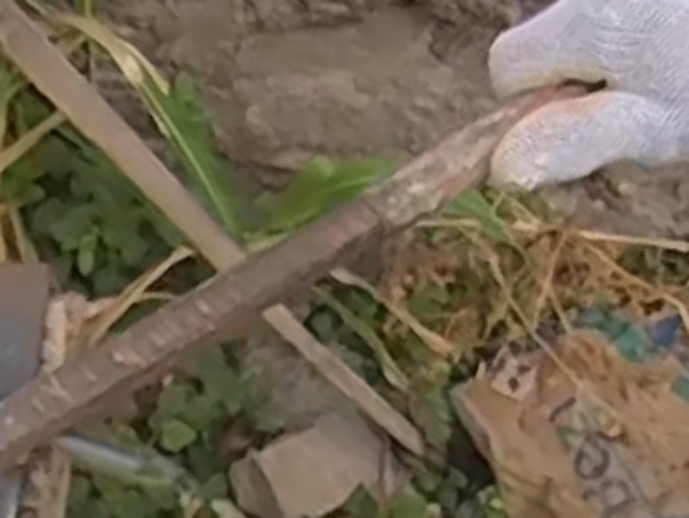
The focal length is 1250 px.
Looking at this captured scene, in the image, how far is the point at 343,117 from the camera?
1705 mm

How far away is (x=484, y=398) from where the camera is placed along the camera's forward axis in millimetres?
1954

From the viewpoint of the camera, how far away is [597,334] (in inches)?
74.79

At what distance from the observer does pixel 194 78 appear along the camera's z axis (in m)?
1.631

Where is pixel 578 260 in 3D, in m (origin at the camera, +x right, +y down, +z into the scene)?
(0.316, 0.002, 1.677)

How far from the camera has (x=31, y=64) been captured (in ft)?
3.694

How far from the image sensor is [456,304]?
1.801 meters

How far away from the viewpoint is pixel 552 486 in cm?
182.7

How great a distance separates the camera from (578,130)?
0.441 m

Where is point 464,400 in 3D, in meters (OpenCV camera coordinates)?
(0.186, 0.218, 1.953)

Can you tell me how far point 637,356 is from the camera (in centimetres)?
189.9

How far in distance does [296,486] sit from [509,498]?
0.315 meters

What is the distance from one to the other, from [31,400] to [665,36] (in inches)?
9.66

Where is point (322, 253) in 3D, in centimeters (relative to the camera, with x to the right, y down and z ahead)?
(-0.7, -0.2, 42.2)

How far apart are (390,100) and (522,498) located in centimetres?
61.9

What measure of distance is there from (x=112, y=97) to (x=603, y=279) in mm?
699
